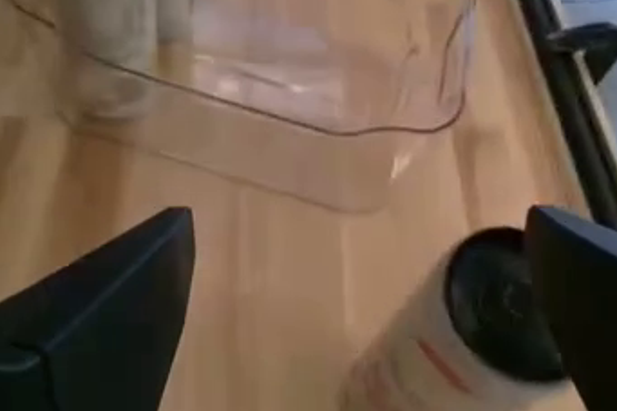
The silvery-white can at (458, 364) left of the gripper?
Nope

